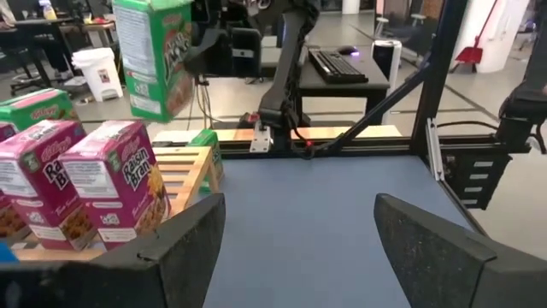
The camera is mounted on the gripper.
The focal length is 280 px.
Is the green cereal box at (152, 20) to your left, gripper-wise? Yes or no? yes
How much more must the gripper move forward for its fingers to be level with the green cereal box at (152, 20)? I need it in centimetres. around 16.2 centimetres
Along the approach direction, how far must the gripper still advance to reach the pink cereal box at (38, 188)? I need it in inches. around 4.9 inches
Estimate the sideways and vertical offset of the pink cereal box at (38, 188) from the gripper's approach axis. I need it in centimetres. left: 22.5 centimetres / down: 5.6 centimetres
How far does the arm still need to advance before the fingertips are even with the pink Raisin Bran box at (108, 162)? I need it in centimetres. around 11.5 centimetres
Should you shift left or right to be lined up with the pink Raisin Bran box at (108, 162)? left
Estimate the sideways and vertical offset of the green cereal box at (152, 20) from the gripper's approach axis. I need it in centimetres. left: 11.6 centimetres / up: 8.4 centimetres
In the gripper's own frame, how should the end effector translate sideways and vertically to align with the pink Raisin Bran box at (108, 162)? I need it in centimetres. left: 14.9 centimetres / down: 2.7 centimetres
